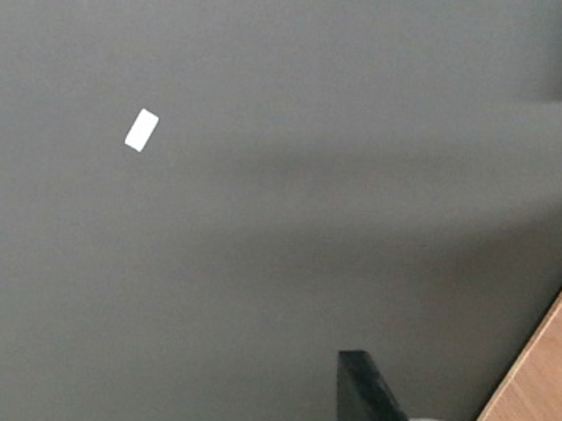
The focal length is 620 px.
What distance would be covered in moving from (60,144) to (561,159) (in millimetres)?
468

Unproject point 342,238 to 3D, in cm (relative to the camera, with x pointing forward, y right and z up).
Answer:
(61.4, 5.8, -2.6)

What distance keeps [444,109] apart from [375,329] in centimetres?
23.5

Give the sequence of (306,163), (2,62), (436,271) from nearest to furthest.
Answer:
1. (2,62)
2. (306,163)
3. (436,271)

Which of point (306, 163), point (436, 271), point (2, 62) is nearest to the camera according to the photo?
point (2, 62)

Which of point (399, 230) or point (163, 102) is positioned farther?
point (399, 230)

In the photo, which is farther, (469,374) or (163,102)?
(469,374)

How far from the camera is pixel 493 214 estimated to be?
0.626 m

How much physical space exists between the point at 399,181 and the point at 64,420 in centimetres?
42.8

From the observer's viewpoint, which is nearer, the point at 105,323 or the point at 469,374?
the point at 105,323

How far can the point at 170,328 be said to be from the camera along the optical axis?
62.4 cm

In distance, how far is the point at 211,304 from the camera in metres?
0.621

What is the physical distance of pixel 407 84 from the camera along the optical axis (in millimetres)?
569

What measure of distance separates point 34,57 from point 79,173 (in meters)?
0.114

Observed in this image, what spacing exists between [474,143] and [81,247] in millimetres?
385

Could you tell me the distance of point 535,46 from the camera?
570 mm

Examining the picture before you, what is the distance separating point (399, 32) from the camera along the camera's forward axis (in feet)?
1.809

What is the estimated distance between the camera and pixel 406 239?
0.625 meters

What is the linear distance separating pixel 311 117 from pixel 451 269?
215 mm

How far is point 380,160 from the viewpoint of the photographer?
59.2 centimetres

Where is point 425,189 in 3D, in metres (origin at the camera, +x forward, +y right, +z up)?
(0.607, 0.135, 0.022)

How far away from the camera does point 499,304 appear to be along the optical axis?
0.667 m

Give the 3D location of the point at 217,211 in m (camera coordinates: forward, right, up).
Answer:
(0.587, -0.062, 0.000)
